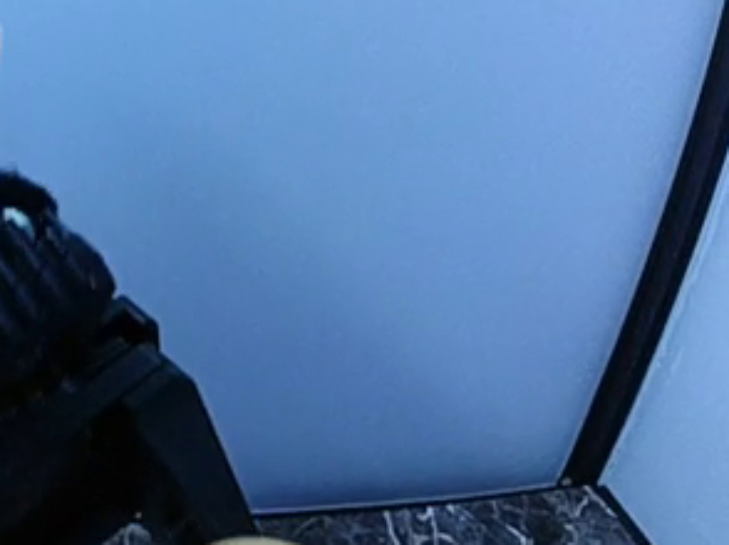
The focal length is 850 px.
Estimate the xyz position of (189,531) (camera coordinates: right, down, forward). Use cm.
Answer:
(-4.4, 6.9, 21.4)

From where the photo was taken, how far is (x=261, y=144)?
1.945 ft

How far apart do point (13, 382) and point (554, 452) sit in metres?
0.784

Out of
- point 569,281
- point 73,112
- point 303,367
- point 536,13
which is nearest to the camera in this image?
point 73,112

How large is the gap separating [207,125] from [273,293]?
0.487 ft

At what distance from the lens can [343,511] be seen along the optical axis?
73.0cm

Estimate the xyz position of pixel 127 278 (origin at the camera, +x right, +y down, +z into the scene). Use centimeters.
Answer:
(-17.2, 0.6, 60.4)

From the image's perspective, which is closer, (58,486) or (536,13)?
(58,486)

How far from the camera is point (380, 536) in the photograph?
71.2cm

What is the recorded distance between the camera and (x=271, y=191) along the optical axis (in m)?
0.612

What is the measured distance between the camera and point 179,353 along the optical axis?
2.128ft

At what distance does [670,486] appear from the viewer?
77.5cm

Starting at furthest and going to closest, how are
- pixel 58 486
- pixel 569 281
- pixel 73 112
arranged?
pixel 569 281
pixel 73 112
pixel 58 486

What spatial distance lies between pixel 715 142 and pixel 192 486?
0.638m

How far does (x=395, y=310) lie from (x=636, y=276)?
9.86 inches

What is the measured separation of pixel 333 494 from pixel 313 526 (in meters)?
0.074

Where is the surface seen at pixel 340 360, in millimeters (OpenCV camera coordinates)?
(-19, 73, 706)

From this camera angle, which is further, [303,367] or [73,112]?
[303,367]

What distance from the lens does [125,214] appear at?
58.1 cm

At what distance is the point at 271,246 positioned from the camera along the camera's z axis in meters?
0.633

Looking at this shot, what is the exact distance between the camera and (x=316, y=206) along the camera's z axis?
63.1 cm

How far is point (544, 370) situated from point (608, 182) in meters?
0.192

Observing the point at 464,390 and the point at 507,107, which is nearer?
the point at 507,107
